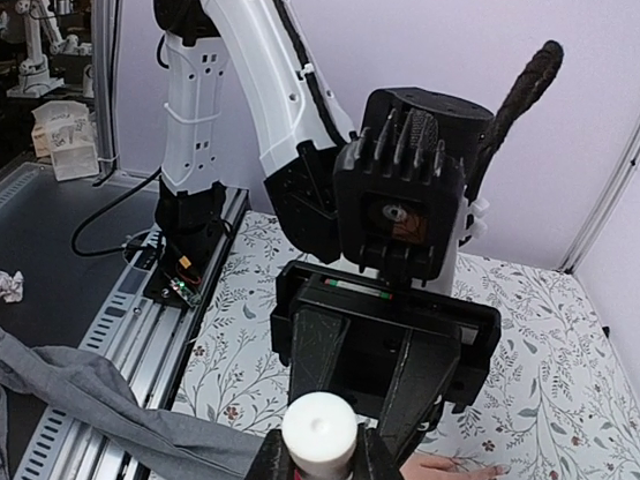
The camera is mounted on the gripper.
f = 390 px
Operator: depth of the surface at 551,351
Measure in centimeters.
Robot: 55.0
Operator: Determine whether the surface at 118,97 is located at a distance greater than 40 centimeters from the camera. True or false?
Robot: true
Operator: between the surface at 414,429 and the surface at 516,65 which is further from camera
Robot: surface at 516,65
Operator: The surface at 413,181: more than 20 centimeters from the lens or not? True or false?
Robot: false
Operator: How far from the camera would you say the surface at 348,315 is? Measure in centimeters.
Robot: 15.0
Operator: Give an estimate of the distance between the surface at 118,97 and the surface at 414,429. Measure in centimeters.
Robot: 74.5
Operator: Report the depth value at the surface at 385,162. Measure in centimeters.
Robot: 10.1
